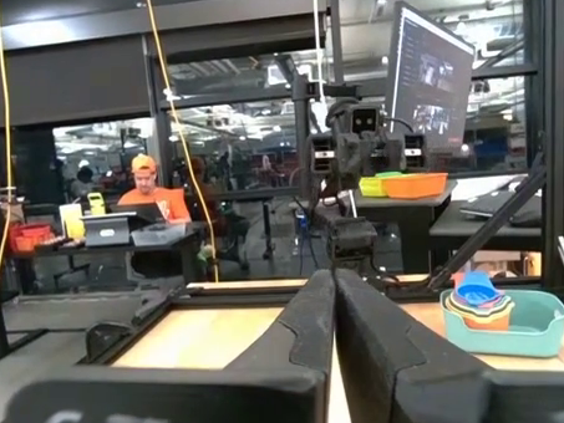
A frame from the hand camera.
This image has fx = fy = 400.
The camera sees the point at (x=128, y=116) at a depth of 348.3 centimetres.
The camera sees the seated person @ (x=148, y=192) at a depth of 307.3 centimetres.
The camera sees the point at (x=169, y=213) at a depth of 315.6 centimetres.
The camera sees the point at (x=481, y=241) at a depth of 71.2 centimetres.
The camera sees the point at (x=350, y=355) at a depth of 8.3 centimetres.
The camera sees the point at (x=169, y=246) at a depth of 204.9 centimetres.
